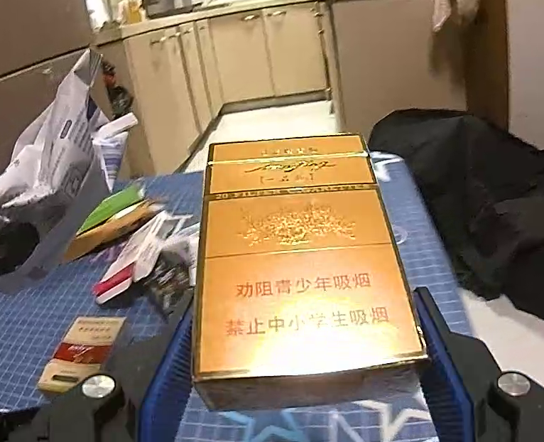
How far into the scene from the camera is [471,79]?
146.1 cm

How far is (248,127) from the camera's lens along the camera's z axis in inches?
108.84

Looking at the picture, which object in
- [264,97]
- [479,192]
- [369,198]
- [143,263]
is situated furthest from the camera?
[264,97]

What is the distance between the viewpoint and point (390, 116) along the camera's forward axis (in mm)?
1455

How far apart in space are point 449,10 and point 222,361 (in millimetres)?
1479

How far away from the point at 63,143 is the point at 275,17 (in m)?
2.97

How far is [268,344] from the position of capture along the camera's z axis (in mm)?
98

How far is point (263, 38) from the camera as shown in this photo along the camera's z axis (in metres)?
2.90

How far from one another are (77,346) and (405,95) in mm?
1515

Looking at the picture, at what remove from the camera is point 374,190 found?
0.13 metres

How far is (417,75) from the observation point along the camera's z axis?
1.52 m

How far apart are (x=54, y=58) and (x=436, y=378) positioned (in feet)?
3.90

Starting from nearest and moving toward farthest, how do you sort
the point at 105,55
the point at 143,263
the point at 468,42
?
the point at 143,263, the point at 468,42, the point at 105,55

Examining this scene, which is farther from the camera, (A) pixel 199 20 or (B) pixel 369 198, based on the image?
(A) pixel 199 20

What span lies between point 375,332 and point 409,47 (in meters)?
1.60

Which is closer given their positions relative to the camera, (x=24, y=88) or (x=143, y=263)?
(x=143, y=263)

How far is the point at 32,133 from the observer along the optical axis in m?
0.20

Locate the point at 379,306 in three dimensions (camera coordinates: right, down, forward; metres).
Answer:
(0.026, 0.021, 0.102)

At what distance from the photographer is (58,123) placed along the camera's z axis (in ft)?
0.62

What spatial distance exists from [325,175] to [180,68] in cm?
230.1

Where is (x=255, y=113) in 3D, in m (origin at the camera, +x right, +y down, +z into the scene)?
(-0.125, -0.765, 3.044)

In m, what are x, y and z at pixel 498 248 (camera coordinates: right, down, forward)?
(0.572, 0.076, 0.997)
